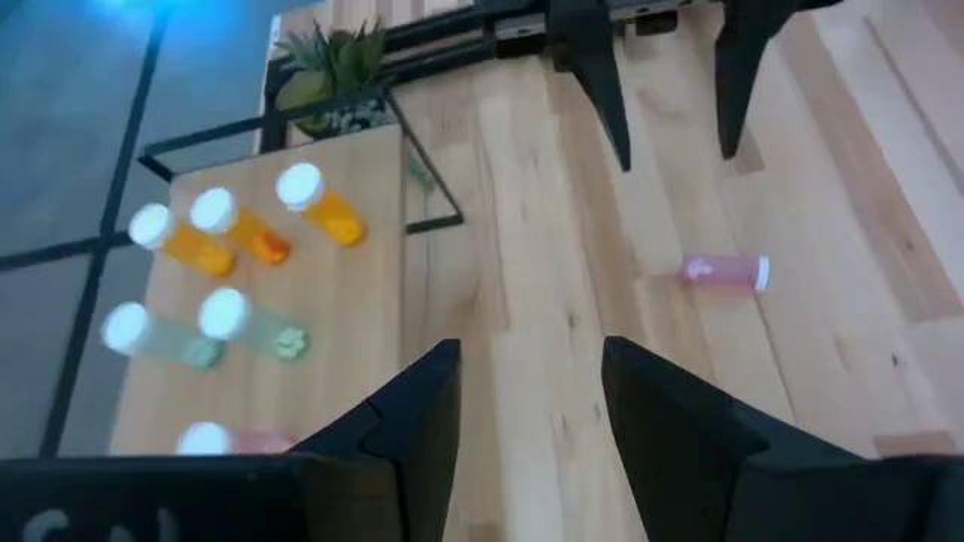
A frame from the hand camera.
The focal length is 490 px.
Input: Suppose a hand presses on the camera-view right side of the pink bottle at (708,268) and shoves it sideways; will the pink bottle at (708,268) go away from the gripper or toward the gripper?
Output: toward the gripper
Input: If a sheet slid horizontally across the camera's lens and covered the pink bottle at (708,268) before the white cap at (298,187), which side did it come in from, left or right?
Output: right
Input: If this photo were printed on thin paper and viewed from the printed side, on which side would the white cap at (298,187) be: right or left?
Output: left
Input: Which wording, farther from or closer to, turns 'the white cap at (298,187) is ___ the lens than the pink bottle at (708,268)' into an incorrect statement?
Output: farther from
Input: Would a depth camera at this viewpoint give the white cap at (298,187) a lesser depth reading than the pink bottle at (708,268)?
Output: yes
